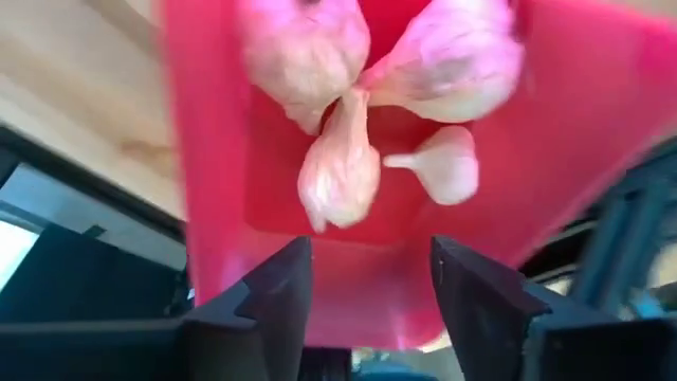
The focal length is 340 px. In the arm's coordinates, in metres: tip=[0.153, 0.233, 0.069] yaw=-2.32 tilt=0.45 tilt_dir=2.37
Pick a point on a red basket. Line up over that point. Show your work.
Red basket: at (586, 114)
Going straight down, the gripper lands at: (373, 170)
Offset right in the picture ≈ 0.061 m
Offset up in the picture ≈ 0.035 m
Picture right, in the arm's axes = (cos(yaw), sin(yaw)) = (cos(-2.32), sin(-2.32)) = (-0.681, -0.732)
Picture up, in the arm's axes = (-sin(yaw), cos(yaw)) = (0.732, -0.681)
Move = offset right × picture right + offset up × picture up = 0.061 × (-0.681, -0.732) + 0.035 × (0.732, -0.681) = (-0.016, -0.068) m
New position = tip + move = (0.153, 0.233) + (-0.016, -0.068) = (0.137, 0.165) m
Length of the move = √((-0.016)² + (-0.068)²) = 0.070 m
Lined up to begin with (within 0.02 m)? 0.070 ≥ 0.02, so no
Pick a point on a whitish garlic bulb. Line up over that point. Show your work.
Whitish garlic bulb: at (307, 35)
Going straight down, the gripper lands at: (373, 170)
Offset right in the picture ≈ -0.023 m
Offset up in the picture ≈ 0.050 m
Picture right, in the arm's axes = (cos(yaw), sin(yaw)) = (cos(-2.32), sin(-2.32)) = (-0.681, -0.732)
Picture up, in the arm's axes = (-sin(yaw), cos(yaw)) = (0.732, -0.681)
Move = offset right × picture right + offset up × picture up = -0.023 × (-0.681, -0.732) + 0.050 × (0.732, -0.681) = (0.052, -0.017) m
New position = tip + move = (0.153, 0.233) + (0.052, -0.017) = (0.205, 0.216) m
Length of the move = √(0.052² + (-0.017)²) = 0.055 m
Lined up to begin with (within 0.02 m)? 0.055 ≥ 0.02, so no
